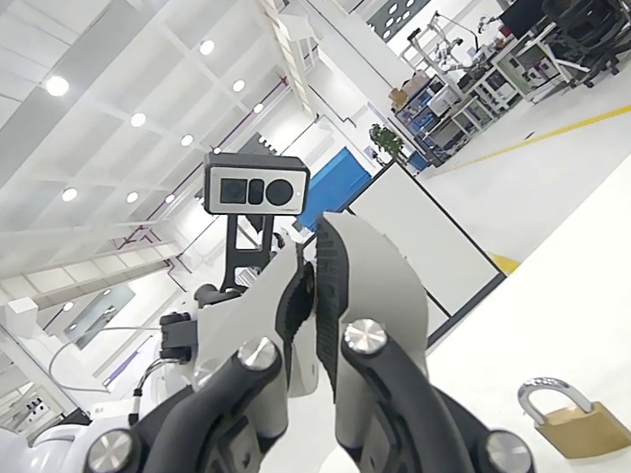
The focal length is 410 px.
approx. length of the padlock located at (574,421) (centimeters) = 6.3
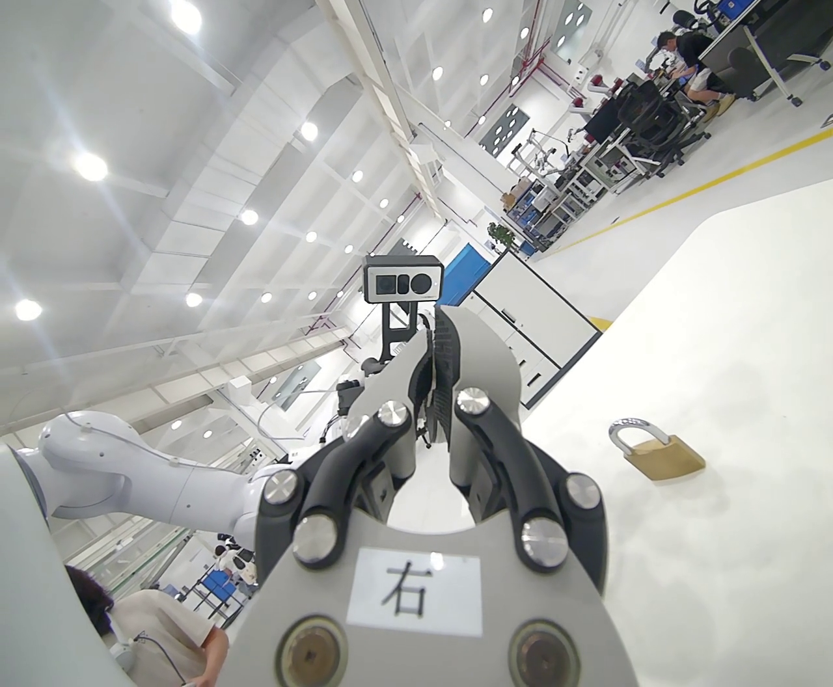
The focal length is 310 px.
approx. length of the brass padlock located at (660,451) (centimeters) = 6.5
